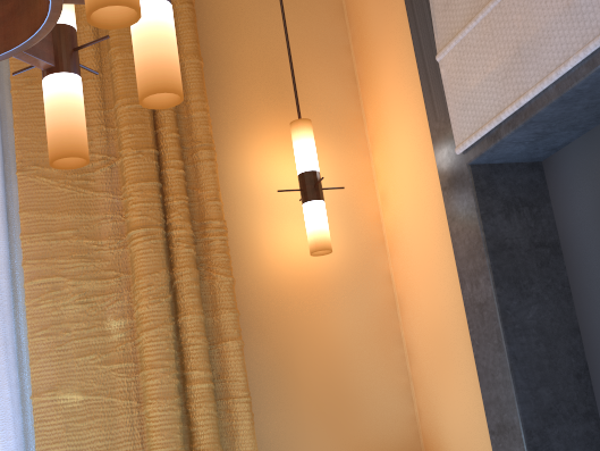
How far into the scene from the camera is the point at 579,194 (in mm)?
3313

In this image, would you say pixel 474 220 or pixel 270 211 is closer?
pixel 474 220

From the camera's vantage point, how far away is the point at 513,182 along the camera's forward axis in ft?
11.3

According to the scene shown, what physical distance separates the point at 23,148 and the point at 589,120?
196cm

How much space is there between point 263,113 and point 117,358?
121cm

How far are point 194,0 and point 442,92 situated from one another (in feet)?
3.62

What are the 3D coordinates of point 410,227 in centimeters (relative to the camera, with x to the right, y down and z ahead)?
(43, 1, 393)

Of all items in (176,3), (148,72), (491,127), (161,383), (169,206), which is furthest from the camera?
(176,3)

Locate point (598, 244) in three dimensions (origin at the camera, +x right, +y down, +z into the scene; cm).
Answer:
(95, 6, 323)

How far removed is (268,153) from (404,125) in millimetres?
567

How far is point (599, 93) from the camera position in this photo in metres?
2.91

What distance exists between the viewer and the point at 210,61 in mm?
4120

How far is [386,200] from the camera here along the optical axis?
13.5ft

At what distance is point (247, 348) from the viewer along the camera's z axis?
382cm

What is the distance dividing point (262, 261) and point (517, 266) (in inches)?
41.4

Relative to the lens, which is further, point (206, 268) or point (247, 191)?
point (247, 191)

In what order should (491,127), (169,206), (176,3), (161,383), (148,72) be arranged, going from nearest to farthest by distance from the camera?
1. (148,72)
2. (491,127)
3. (161,383)
4. (169,206)
5. (176,3)

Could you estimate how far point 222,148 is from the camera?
13.2ft

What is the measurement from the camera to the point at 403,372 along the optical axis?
3993 mm

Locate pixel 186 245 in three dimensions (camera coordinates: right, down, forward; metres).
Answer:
(-0.41, 0.07, 3.62)

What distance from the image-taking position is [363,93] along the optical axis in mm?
4271

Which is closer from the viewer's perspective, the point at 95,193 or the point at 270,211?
the point at 95,193

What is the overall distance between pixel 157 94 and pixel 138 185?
1690mm
